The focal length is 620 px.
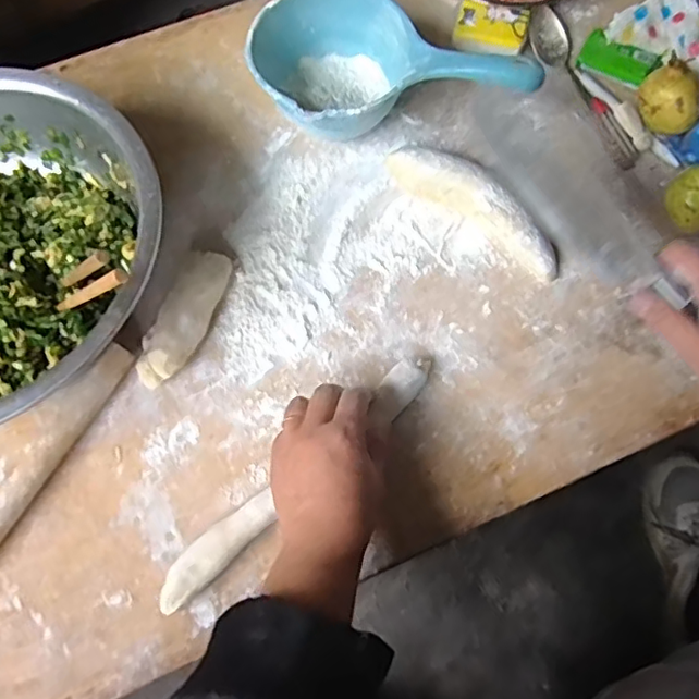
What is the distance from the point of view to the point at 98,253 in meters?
0.540

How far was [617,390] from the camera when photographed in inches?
20.16

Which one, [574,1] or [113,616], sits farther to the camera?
[574,1]

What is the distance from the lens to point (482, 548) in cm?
75.8

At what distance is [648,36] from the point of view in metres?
0.590

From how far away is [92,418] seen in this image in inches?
20.64

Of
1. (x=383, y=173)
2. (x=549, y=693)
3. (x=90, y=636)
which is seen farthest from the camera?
(x=549, y=693)

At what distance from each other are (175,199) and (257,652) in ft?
1.370

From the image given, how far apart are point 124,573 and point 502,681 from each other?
1.513 ft

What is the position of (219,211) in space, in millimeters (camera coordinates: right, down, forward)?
(-124, -132, 594)

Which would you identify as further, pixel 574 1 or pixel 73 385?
pixel 574 1

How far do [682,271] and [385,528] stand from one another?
28.2 centimetres

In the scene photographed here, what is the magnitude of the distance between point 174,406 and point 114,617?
0.531 feet

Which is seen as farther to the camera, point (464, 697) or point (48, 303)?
point (464, 697)

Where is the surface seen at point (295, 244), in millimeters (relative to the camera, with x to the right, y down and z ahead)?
(-49, -97, 572)

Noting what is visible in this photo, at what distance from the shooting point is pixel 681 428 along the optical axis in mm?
499

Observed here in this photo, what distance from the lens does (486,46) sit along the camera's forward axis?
0.617 m

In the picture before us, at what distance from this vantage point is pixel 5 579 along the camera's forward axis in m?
0.499

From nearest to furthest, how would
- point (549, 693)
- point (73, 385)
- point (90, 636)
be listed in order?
point (90, 636)
point (73, 385)
point (549, 693)

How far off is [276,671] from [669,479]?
599 mm

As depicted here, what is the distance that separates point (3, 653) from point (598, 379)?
1.649 feet

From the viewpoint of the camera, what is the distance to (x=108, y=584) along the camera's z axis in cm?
49.4

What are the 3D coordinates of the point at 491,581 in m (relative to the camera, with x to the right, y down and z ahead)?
(0.170, 0.277, 0.750)
